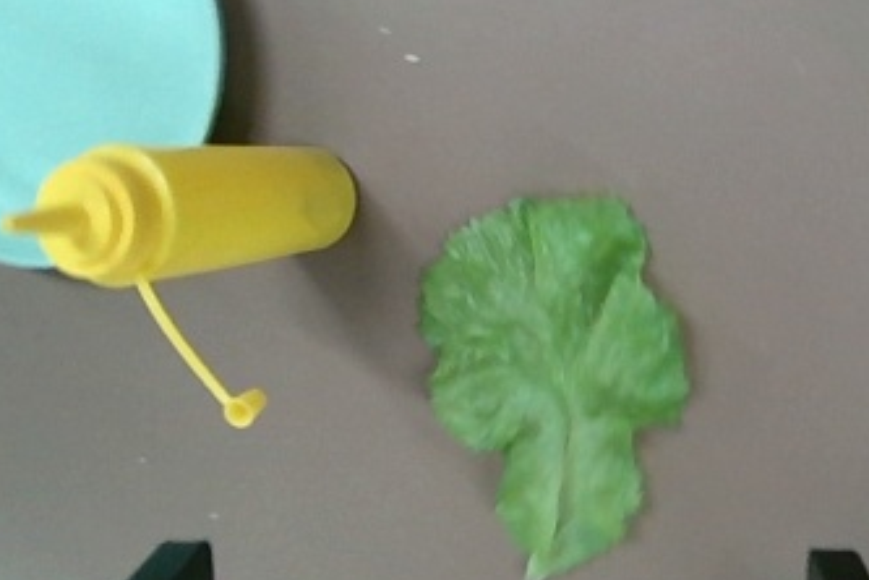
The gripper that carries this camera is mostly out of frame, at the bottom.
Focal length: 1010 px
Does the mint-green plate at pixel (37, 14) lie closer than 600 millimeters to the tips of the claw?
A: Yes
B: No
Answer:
A
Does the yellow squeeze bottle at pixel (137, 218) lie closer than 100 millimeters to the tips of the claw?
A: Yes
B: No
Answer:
B
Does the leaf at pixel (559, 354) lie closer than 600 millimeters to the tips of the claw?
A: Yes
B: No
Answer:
A
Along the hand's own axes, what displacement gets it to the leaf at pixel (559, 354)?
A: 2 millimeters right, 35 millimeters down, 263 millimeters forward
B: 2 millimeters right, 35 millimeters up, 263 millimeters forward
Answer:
A
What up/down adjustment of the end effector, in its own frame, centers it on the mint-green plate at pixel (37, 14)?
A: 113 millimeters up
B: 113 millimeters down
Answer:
A
